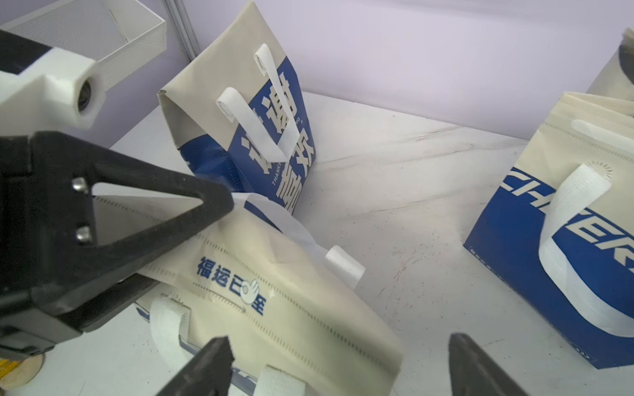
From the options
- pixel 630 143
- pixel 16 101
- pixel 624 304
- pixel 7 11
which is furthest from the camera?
pixel 7 11

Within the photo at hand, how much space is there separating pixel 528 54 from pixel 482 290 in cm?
38.8

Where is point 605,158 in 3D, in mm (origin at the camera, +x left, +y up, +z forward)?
(-229, 29, 208)

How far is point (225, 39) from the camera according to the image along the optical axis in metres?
0.323

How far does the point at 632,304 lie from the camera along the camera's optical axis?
24.2 centimetres

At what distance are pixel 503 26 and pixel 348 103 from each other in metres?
0.320

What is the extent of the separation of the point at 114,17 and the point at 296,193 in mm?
496

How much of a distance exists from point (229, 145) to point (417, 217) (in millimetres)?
316

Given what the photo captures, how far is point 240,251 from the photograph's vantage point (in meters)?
0.167

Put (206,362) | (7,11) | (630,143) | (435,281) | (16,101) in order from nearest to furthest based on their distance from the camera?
(206,362), (16,101), (630,143), (435,281), (7,11)

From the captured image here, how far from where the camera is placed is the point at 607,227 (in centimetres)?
23.2

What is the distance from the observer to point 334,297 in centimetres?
15.9

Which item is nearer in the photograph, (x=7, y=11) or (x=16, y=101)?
(x=16, y=101)

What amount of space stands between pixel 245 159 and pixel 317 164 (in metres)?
0.223

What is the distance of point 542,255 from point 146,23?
0.709 metres

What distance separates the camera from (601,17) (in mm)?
392

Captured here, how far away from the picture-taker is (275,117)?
416 millimetres

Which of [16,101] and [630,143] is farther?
[630,143]

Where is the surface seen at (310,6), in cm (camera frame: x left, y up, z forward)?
(1.1, 36.5, 56.9)

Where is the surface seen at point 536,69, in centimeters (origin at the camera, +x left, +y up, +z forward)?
(-39.2, 21.4, 47.2)

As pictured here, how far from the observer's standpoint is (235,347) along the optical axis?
16.1 centimetres

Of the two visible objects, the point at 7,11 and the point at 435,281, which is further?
the point at 7,11

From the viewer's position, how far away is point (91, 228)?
120 mm
